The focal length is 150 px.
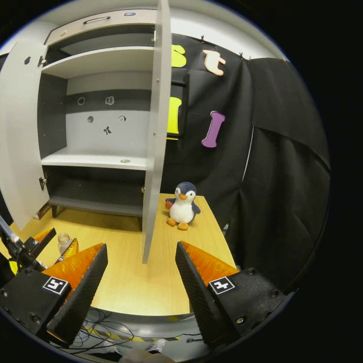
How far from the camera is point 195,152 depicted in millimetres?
947

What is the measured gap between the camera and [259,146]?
914 mm

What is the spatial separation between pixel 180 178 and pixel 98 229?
0.628 m

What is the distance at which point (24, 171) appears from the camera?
29.3 centimetres

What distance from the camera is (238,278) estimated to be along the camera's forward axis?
75mm

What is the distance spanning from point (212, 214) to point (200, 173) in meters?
0.329

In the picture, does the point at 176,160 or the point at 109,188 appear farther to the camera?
the point at 176,160

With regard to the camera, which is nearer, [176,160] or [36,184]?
[36,184]

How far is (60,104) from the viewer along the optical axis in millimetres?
411

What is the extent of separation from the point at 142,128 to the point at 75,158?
30.2cm

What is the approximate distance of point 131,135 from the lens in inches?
23.41

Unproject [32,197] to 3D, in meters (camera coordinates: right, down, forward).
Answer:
(-0.526, 0.056, 0.342)

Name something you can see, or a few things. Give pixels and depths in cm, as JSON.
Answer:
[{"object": "plush penguin", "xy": [181, 204], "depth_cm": 64.9}, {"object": "light wooden bench", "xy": [138, 282], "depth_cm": 36.6}]

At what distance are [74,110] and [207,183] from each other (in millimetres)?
948

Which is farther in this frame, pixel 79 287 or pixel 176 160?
pixel 176 160

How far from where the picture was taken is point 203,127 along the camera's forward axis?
87.7 centimetres

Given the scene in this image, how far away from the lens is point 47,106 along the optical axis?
33.2cm

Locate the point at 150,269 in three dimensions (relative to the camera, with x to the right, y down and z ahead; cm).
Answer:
(-8.4, 34.0, 42.9)
